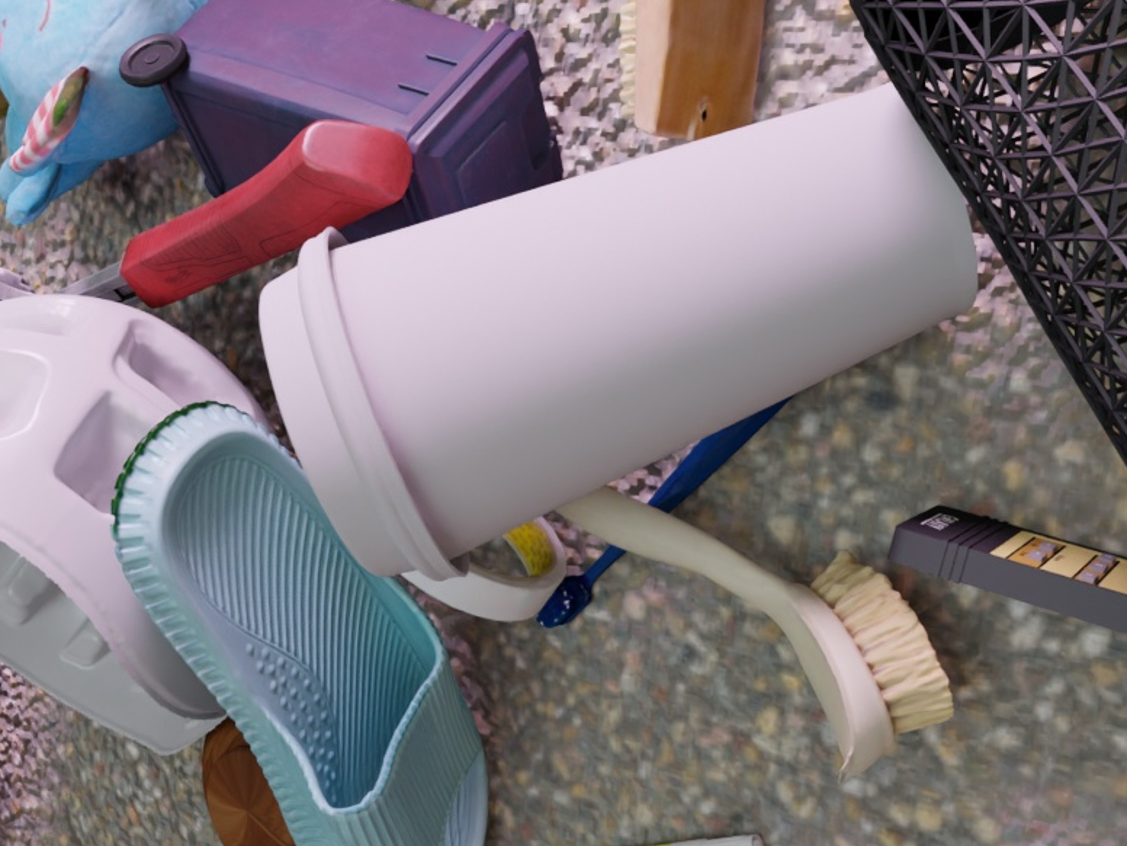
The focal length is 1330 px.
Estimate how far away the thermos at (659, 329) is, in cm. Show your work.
Edges: (298, 451), (922, 130)
Physical size across the line of sight: about 24.5 cm
Size in pixels = sqrt((922 - 298)^2 + (451 - 130)^2) = 702 px
Distance = focal length * physical size / size in pixels = 1330 * 24.5 / 702 = 46.4 cm
